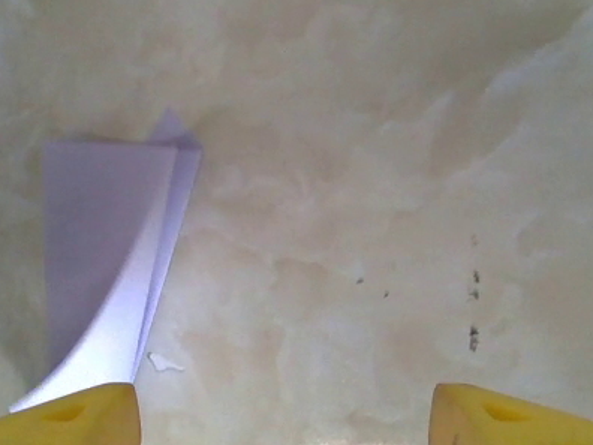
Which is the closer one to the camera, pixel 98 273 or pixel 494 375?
pixel 494 375

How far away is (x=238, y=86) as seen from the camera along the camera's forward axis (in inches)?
7.01

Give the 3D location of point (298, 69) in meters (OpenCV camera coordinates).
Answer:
(0.001, -0.044, 0.167)

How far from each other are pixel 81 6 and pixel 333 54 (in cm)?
10.5

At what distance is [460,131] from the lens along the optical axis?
0.15 m

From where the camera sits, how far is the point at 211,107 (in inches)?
7.27

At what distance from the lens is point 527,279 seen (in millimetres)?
144

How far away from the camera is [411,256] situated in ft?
0.52

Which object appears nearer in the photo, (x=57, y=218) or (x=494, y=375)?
(x=494, y=375)

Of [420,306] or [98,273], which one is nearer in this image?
[420,306]

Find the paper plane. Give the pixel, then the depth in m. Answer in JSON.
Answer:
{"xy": [102, 229], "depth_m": 0.220}

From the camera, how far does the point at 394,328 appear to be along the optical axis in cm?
16.4

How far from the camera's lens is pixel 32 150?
0.23 m

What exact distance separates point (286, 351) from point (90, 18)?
135 millimetres

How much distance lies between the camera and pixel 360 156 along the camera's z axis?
161 mm

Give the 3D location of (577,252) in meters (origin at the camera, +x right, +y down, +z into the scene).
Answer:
(0.065, 0.007, 0.138)

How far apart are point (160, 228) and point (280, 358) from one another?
61 mm

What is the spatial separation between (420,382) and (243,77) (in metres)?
0.10
